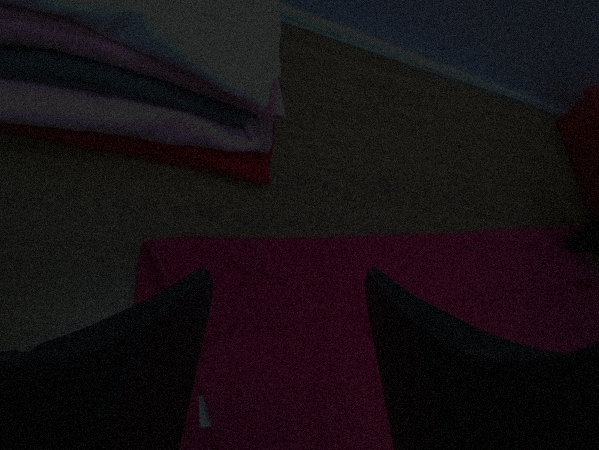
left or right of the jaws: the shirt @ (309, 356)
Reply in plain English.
From the hand's current position, the shirt @ (309, 356) is to the right.

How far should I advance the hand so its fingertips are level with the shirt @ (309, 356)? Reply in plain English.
The shirt @ (309, 356) lies ahead of the gripper tips, along the gripper axis, by 0.051 meters.

